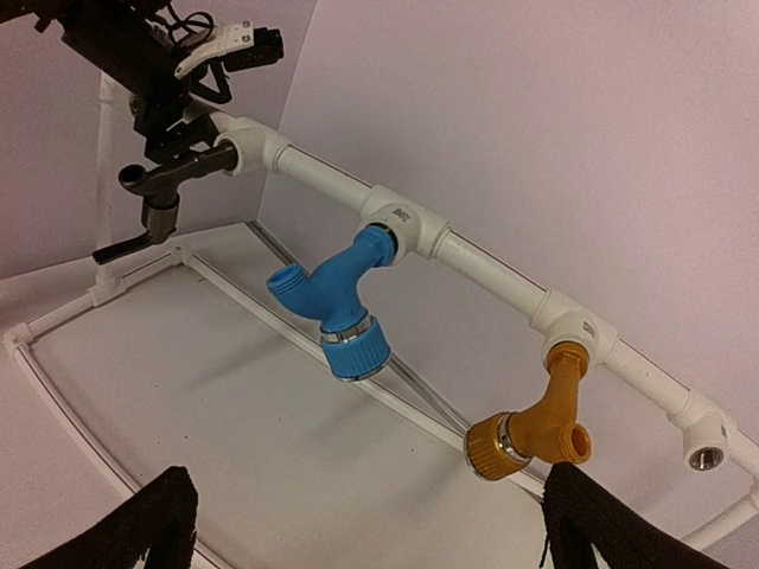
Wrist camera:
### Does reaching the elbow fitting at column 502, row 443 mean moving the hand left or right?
Right

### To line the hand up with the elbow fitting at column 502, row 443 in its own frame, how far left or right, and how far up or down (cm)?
Right by 7.5 cm, down by 9.3 cm

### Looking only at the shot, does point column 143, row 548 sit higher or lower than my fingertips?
Lower

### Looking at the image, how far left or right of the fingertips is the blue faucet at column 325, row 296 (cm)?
Left by 2.6 cm

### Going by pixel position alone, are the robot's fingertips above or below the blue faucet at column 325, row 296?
Below

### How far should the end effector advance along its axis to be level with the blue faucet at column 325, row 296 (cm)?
Approx. 13.2 cm

